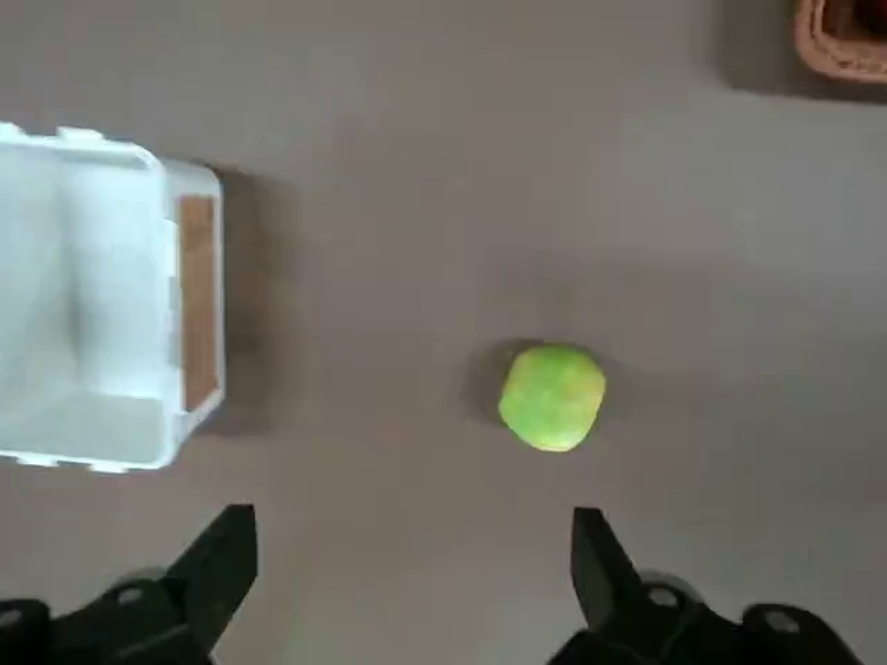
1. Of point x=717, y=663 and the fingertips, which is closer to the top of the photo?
The fingertips are closer to the top edge than point x=717, y=663.
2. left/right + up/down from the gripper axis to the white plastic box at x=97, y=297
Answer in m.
Move the gripper 0.292 meters to the left and 0.049 meters up.
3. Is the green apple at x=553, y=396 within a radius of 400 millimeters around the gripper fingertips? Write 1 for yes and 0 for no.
1
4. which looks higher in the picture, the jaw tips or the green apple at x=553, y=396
The green apple at x=553, y=396 is higher in the picture.
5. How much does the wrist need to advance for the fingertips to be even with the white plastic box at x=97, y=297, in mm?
I'd say 299 millimeters.
